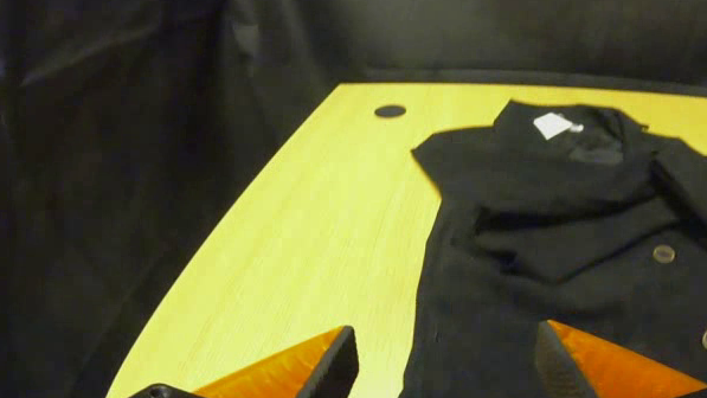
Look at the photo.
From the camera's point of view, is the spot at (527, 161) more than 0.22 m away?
Yes.
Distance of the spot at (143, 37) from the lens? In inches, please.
Roughly 19.7 in from the viewpoint.
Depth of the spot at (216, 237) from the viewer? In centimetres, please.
That's 38.0 cm.
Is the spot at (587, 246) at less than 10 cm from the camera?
No.
